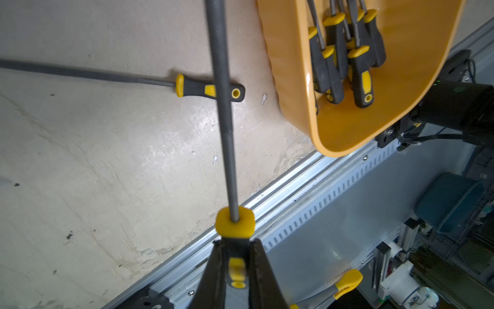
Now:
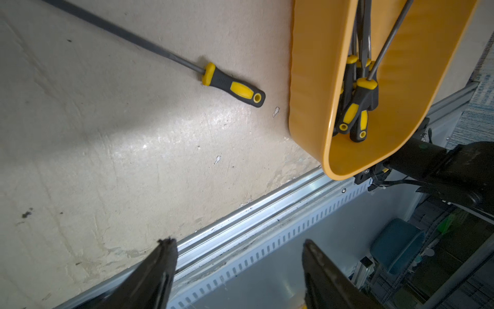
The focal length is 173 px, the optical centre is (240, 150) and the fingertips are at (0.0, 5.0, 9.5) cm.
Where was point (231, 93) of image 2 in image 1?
[207, 97]
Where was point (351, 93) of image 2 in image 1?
[347, 56]
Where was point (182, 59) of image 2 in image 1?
[151, 79]
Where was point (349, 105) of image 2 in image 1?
[347, 70]
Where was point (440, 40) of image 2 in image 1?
out of view
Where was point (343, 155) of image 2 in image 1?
[345, 127]
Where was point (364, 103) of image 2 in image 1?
[362, 63]
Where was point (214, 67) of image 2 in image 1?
[182, 77]
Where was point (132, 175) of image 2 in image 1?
[141, 190]
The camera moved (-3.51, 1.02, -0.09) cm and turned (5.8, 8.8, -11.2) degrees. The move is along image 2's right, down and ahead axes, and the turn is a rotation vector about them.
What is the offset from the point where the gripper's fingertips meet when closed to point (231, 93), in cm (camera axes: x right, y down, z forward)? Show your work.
Match in image 1: (207, 97)
Lens distortion: small
Without the rotation = (207, 97) rotated by (-5.8, -8.8, 11.2) degrees = (189, 106)
Disparity in x = 189 - 231 = -42 px
Pixels from centre = 189 - 240 = -51 px
Depth = (focal length * move right - pixels from centre * move ahead) / disparity = (173 * (-3.51) - (-51) * (-0.09)) / (-42) = (-607.23 - 4.59) / (-42) = -611.82 / (-42) = 14.6 cm
Right of the camera ≈ -0.8 cm
Down from the camera ≈ -4.5 cm
From the fingertips = (right, down, depth) - fingertips = (-0.8, -4.5, 14.6) - (0.0, 5.0, 9.5) = (-0.8, -9.5, 5.1) cm
Between the fingers? no
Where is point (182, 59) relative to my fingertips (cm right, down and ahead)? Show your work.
Match in image 1: (151, 79)
Lens distortion: small
Without the rotation = (151, 79) rotated by (-5.8, -8.8, 11.2) degrees = (134, 74)
Disparity in x = 134 - 182 = -48 px
Pixels from centre = 134 - 240 = -106 px
Depth = (focal length * move right - pixels from centre * move ahead) / disparity = (173 * (-3.51) - (-106) * (-0.09)) / (-48) = (-607.23 - 9.54) / (-48) = -616.77 / (-48) = 12.8 cm
Right of the camera ≈ -4.3 cm
Down from the camera ≈ -6.4 cm
From the fingertips = (right, down, depth) - fingertips = (-4.3, -6.4, 12.8) - (0.0, 5.0, 9.5) = (-4.3, -11.4, 3.3) cm
Between the fingers? no
